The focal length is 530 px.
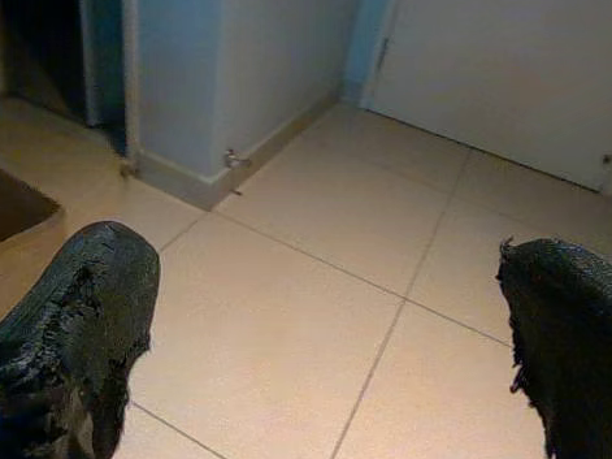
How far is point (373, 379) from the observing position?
1053 millimetres

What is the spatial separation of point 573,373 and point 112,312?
0.222 ft

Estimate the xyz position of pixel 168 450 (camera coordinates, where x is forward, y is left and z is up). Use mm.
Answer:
(890, 231, -369)

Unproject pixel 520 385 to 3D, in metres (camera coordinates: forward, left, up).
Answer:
(0.097, -0.038, -0.028)

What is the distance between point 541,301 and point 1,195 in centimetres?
104.8

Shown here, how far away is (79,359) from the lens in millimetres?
66

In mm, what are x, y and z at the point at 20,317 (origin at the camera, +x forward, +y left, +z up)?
(65, 36, -11)

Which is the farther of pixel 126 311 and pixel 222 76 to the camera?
pixel 222 76

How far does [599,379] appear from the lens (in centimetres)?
7.3

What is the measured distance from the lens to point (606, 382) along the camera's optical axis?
0.234 ft

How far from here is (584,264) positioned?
0.269 ft

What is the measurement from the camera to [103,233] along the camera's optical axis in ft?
0.27

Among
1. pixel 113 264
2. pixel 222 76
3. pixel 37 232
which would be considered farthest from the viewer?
pixel 222 76

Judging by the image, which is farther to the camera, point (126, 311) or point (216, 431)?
point (216, 431)

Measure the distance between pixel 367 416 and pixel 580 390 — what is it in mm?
973

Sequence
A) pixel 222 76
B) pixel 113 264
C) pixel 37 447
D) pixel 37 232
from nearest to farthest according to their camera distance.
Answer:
pixel 37 447 → pixel 113 264 → pixel 37 232 → pixel 222 76

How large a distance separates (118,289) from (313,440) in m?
0.94

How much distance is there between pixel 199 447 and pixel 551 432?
91.1 centimetres

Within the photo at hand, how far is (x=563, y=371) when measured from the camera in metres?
0.08

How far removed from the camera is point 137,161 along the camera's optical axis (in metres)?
1.41

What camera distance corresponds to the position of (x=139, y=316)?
0.09 m

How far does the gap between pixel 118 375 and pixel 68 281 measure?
1.8 cm

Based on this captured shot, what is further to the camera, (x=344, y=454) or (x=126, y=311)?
(x=344, y=454)
